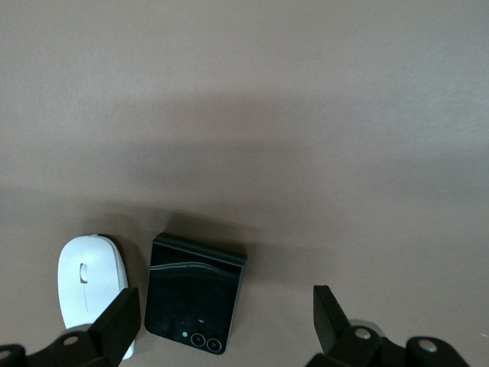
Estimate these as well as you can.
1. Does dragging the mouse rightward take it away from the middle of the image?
No.
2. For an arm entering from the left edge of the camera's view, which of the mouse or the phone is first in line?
The mouse.
